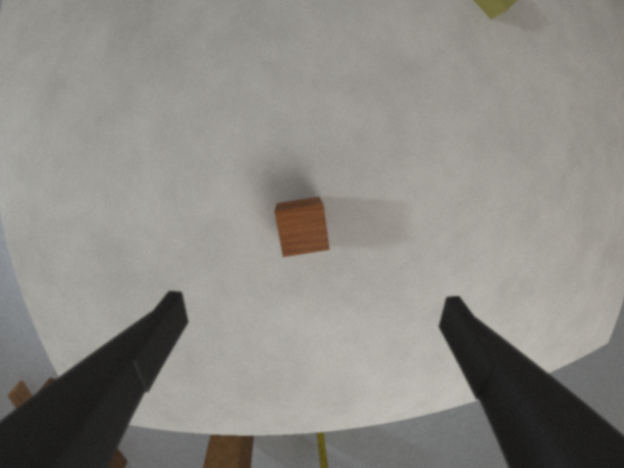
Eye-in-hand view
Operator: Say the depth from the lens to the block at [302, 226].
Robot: Estimated at 20.5 centimeters.
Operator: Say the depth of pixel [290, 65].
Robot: Estimated at 20.5 centimeters.
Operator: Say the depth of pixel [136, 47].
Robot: Estimated at 18.9 centimeters.
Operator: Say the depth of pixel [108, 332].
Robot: Estimated at 25.7 centimeters.
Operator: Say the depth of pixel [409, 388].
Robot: Estimated at 29.8 centimeters.
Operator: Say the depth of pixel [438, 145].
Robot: Estimated at 22.8 centimeters.
